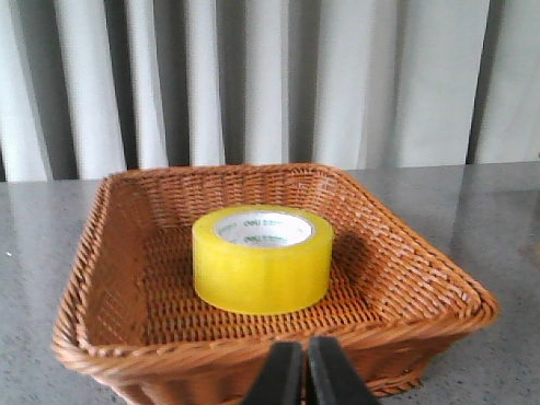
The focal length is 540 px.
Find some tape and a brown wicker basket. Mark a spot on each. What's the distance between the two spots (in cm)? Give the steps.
Tape: at (262, 256), depth ≈ 37.7 cm
Brown wicker basket: at (181, 358), depth ≈ 25.1 cm
Gap across the image ≈ 5.0 cm
Depth gap = 37.7 − 25.1 = 12.6 cm
Distance = √(gap across the image² + depth gap²) = √(5.0² + 12.6²) = 13.6 cm
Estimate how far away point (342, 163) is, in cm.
81.9
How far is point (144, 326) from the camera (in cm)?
37.4
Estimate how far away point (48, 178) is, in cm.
72.0
